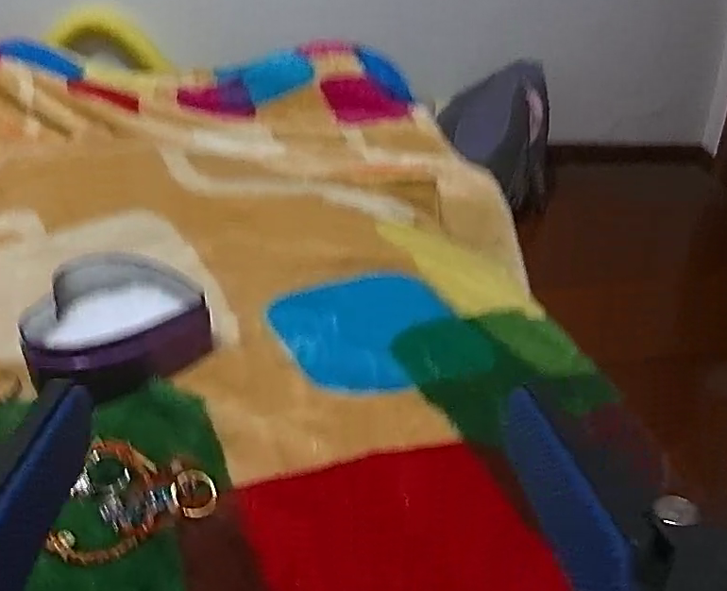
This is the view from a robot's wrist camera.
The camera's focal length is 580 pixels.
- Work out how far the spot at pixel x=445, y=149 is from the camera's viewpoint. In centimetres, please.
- 72 centimetres
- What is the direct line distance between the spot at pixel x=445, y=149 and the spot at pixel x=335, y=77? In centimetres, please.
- 20 centimetres
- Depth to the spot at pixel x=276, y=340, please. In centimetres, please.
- 32 centimetres
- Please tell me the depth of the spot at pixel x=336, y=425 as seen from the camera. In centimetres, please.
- 27 centimetres
